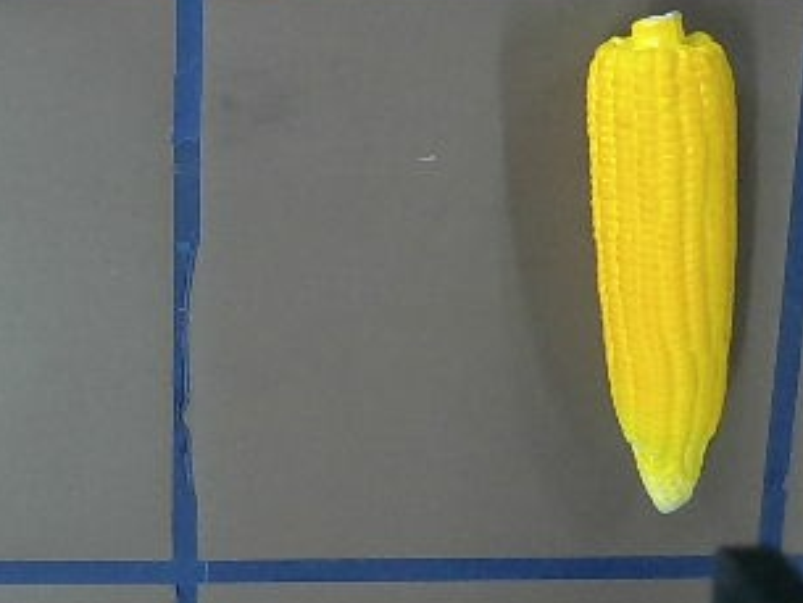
**Question:** Longest visible extent of the corn at (662, 82) (inches)?
**Answer:** 7.4

**Question:** How wide must the gripper open to fit around the corn at (662, 82) (inches)?
**Answer:** 1.8

